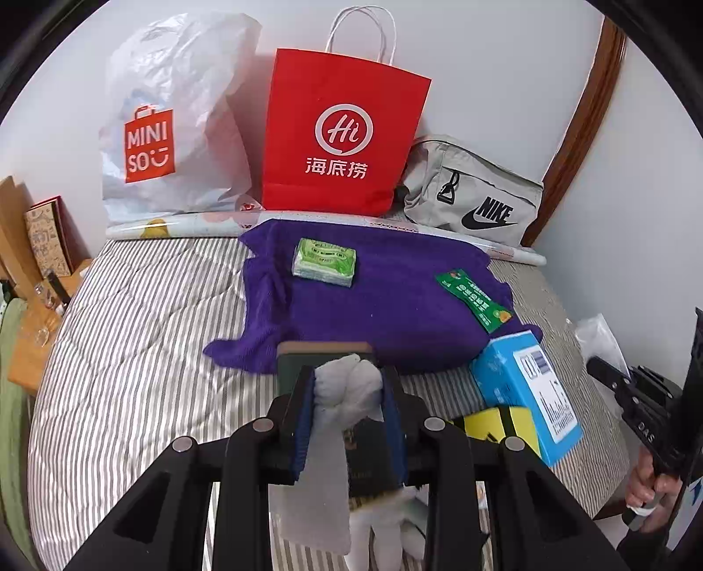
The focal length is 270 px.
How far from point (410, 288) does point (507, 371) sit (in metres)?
0.172

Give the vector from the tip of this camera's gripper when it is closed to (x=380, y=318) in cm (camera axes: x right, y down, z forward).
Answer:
(3.8, -1.9, 18.2)

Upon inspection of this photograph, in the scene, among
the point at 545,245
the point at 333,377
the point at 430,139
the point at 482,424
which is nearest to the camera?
the point at 333,377

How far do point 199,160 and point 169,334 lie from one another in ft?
0.717

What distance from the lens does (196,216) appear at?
1.057 ft

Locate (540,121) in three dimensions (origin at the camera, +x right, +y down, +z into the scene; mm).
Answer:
(471, -449, 412)

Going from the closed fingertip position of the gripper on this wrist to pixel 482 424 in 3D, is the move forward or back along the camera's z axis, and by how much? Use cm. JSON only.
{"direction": "forward", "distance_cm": 7.9}

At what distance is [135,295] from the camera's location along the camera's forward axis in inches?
10.16

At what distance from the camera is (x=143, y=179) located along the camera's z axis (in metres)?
0.253

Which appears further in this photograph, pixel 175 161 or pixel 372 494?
pixel 175 161

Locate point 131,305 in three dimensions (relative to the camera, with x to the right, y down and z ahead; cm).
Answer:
(-26.0, 0.1, 24.8)

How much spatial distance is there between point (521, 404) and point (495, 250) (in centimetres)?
34.8

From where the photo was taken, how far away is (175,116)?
21.6 centimetres

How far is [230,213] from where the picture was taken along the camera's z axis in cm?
33.7

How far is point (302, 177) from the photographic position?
1.262ft

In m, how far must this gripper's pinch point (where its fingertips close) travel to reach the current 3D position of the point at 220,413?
0.149

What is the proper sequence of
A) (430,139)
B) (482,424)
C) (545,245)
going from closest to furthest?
(482,424) → (430,139) → (545,245)

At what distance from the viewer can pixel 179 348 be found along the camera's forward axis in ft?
0.772

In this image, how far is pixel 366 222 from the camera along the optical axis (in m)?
0.387

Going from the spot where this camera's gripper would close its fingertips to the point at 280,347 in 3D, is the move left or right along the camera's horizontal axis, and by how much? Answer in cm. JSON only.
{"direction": "left", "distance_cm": 5.0}

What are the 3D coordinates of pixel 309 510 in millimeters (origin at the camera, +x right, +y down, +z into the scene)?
(-15, 80, 82)

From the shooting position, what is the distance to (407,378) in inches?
10.75

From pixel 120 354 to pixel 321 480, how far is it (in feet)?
0.856

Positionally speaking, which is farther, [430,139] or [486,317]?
[430,139]

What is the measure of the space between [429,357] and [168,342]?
0.896ft

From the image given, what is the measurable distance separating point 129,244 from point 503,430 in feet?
1.727

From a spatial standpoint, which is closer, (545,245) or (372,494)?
(372,494)
